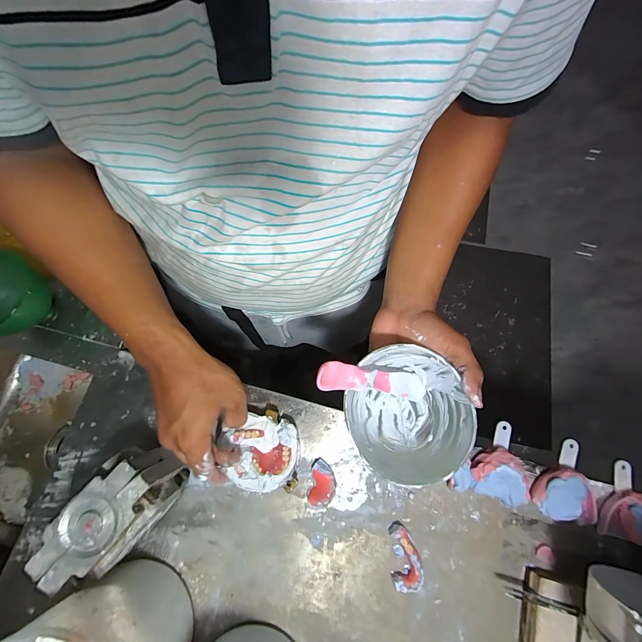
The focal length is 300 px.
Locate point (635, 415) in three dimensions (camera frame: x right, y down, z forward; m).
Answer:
(1.223, 0.368, 1.184)

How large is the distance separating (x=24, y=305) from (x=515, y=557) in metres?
0.709

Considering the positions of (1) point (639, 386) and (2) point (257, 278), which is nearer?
(2) point (257, 278)

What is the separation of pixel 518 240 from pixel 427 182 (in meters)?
1.442

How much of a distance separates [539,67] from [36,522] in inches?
29.22

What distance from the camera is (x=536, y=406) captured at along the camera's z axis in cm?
120.7

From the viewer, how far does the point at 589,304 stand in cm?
143.0

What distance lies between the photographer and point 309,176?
0.230 m

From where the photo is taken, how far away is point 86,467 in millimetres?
416

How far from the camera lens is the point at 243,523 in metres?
0.403

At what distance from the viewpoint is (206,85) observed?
0.180 meters

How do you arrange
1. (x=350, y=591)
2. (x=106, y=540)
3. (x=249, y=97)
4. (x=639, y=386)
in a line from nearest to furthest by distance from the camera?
(x=249, y=97)
(x=106, y=540)
(x=350, y=591)
(x=639, y=386)

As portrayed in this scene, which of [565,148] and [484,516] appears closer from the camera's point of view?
[484,516]

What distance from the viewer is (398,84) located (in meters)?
0.191

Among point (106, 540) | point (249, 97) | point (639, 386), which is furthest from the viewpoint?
point (639, 386)

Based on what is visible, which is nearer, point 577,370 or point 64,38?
point 64,38

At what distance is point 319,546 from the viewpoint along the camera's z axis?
39.2 centimetres

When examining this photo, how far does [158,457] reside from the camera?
1.224 ft

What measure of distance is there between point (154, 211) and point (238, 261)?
9.4 cm

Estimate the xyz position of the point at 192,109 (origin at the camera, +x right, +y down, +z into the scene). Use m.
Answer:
(-0.081, -0.133, 0.191)

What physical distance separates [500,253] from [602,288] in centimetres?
50.2

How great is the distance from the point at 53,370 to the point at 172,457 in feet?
1.933

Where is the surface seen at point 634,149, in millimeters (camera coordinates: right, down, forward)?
(1604, -879, 1555)
